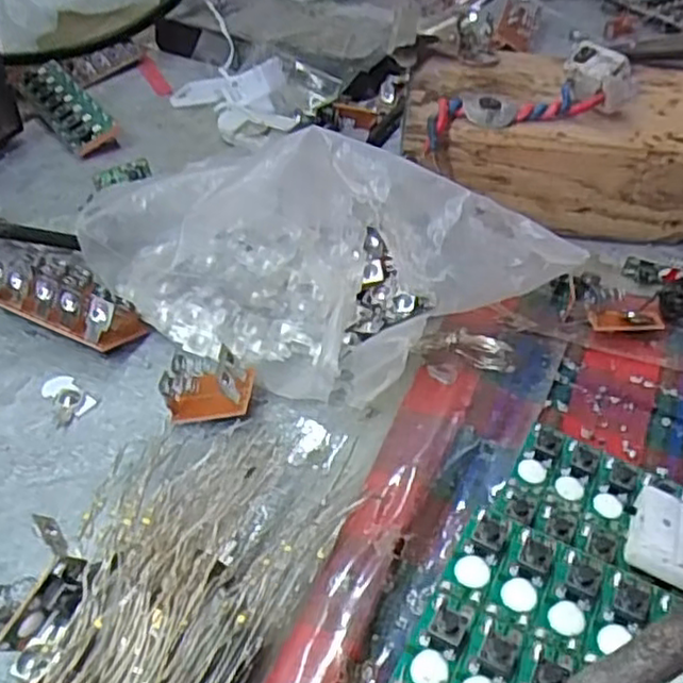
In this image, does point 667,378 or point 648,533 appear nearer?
point 648,533

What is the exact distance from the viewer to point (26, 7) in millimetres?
353

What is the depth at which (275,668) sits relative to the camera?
0.158 m

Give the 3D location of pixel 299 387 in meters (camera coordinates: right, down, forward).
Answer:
(-0.012, 0.014, 0.222)

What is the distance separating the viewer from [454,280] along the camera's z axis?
213mm

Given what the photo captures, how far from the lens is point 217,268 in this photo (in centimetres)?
25.0

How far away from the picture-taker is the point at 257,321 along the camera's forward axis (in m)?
0.237

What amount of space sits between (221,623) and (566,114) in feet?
0.709

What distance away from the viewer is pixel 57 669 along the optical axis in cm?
14.6

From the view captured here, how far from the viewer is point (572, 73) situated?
283 millimetres

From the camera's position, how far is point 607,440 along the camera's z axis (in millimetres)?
214

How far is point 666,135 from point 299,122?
15.0 centimetres

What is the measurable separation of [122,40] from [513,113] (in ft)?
0.675

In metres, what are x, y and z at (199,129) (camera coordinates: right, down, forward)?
(-0.062, -0.093, 0.336)

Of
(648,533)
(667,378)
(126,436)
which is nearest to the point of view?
(648,533)

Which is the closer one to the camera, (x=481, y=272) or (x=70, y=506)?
(x=70, y=506)

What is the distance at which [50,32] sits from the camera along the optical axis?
14.08 inches

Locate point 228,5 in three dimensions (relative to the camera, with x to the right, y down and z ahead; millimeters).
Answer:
(-59, -176, 403)

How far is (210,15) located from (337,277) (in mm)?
218

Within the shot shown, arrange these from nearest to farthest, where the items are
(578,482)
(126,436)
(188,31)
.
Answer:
1. (578,482)
2. (126,436)
3. (188,31)

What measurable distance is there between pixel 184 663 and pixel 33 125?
0.832 feet

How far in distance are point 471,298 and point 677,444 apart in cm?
7.2

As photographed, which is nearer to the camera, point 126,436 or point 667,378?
point 126,436
